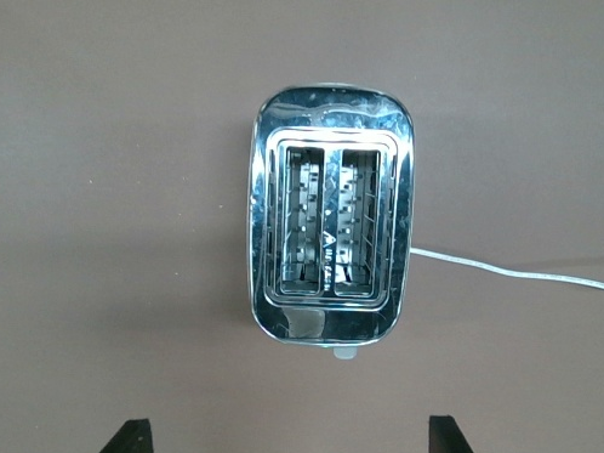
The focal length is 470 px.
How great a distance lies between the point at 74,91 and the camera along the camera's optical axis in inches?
24.35

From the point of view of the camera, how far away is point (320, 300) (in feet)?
1.492

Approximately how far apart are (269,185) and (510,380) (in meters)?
0.455

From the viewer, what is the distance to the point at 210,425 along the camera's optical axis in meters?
0.658

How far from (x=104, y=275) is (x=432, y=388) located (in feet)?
1.566

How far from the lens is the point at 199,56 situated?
61.0 centimetres

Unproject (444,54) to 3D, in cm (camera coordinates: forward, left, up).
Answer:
(59.9, -18.1, 21.8)

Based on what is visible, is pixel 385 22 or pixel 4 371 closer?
pixel 385 22

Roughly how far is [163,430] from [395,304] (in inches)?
16.40

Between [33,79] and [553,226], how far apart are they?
27.72 inches

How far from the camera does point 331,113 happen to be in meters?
0.432

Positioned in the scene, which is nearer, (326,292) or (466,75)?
(326,292)

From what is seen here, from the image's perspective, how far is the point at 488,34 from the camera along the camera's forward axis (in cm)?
59.5

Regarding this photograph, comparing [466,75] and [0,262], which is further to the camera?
[0,262]

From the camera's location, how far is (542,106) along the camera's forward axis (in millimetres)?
601

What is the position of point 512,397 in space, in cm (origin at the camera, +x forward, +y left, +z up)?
(63.9, -30.0, -24.3)

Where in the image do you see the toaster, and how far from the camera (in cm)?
(330, 235), 45.0 cm

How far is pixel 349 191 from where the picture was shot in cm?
47.5
